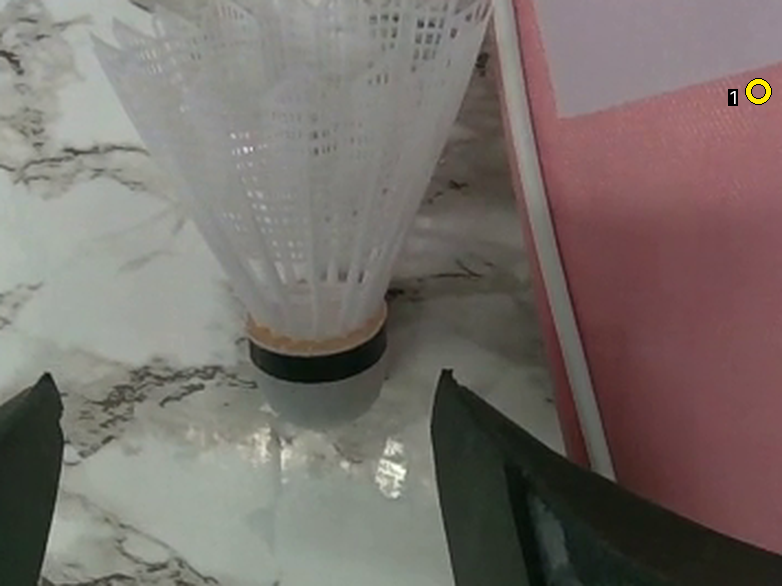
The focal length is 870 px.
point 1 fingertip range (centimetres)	9.1
